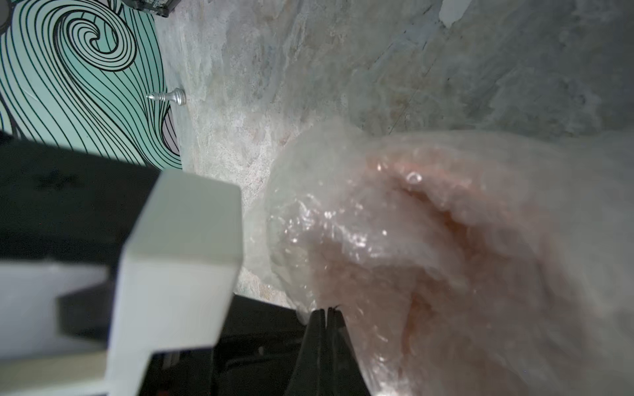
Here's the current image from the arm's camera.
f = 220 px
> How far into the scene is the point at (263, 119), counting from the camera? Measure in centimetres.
26.3 cm
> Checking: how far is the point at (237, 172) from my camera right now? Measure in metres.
0.333 m
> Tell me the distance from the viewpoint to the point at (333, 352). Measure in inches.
2.8 in
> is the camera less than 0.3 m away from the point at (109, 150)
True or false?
False
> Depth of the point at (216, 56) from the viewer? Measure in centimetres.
30.7 cm
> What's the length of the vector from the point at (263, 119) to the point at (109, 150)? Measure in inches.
18.8 in
